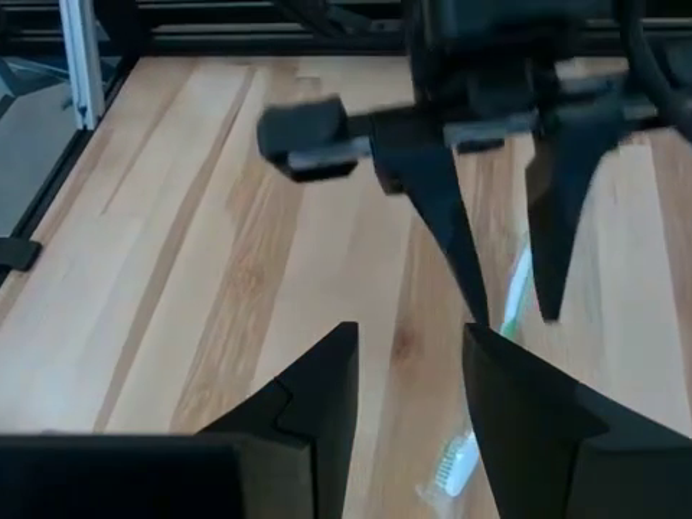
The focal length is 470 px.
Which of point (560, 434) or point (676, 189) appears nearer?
point (560, 434)

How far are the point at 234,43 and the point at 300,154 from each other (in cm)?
36.5

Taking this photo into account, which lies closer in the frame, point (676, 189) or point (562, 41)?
point (562, 41)

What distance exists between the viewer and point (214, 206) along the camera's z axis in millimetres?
392

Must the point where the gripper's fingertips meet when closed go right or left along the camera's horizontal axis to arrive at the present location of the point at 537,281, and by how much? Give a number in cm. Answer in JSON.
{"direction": "right", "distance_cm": 6.2}

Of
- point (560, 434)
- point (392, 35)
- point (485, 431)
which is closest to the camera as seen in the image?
point (560, 434)

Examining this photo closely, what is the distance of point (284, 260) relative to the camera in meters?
0.354

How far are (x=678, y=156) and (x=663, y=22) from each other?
14.4 cm

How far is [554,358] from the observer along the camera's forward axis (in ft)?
0.929

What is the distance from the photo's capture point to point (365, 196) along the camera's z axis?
0.371 meters

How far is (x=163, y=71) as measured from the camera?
497mm

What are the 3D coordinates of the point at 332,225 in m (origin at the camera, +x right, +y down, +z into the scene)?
(-0.010, -0.026, 0.363)

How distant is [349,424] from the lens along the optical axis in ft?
0.291

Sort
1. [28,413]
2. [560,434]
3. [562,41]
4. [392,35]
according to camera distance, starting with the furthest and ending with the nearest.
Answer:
[392,35] > [28,413] > [562,41] > [560,434]

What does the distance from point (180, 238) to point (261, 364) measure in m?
0.132

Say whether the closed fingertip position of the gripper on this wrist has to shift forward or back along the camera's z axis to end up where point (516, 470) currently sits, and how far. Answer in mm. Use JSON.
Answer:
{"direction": "back", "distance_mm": 35}

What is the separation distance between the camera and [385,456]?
0.893 feet

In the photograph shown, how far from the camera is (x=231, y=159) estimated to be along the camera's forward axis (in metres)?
0.417

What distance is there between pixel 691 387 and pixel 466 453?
0.449ft

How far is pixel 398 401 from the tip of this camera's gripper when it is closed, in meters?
0.192

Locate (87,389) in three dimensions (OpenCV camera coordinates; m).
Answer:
(-0.177, 0.090, 0.327)

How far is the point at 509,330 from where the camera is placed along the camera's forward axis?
0.298 metres

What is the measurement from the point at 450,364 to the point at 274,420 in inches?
9.69

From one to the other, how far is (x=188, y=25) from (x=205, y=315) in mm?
347

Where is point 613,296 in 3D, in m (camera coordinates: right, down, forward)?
(0.175, 0.024, 0.296)

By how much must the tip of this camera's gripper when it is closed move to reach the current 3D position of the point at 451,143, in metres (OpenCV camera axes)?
(0.026, -0.064, 0.073)

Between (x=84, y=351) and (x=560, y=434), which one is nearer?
(x=560, y=434)
